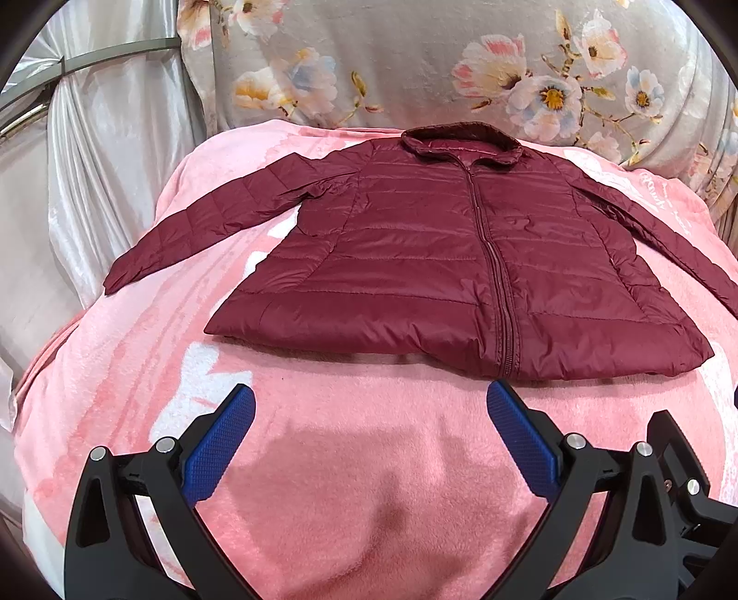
- closer: point x=411, y=315 or the grey flower-printed cloth at x=415, y=60: point x=411, y=315
- Distance (point x=498, y=180, the dark maroon quilted puffer jacket at x=443, y=259): 27.1 cm
- nearest pick (point x=585, y=414, the dark maroon quilted puffer jacket at x=443, y=259): point x=585, y=414
- distance camera to the pink fleece blanket at x=351, y=485: 15.0 cm
- point x=437, y=85 distance from lens: 48.4 cm
- point x=530, y=167 depth value: 42.0 cm
